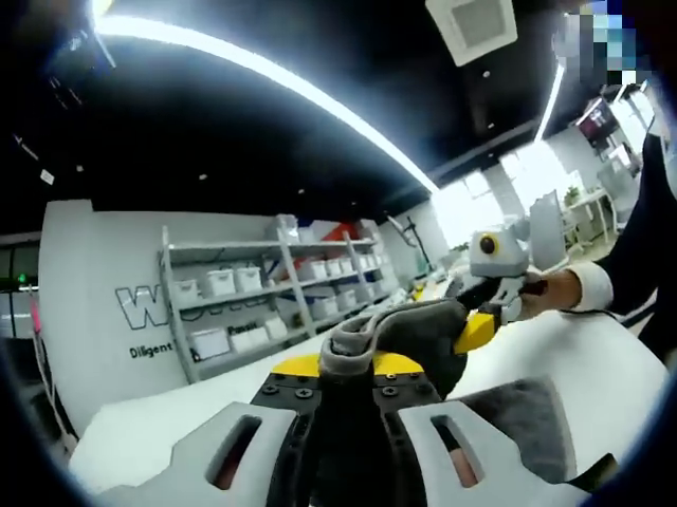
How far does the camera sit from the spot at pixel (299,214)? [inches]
About 172.5 in.
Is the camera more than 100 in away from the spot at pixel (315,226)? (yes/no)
Yes.
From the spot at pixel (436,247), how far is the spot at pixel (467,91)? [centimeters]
About 410.6 cm.
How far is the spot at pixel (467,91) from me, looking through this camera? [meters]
About 2.284 m.
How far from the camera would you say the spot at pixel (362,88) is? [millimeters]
About 2038 mm.
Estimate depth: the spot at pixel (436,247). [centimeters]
About 565.3 cm.
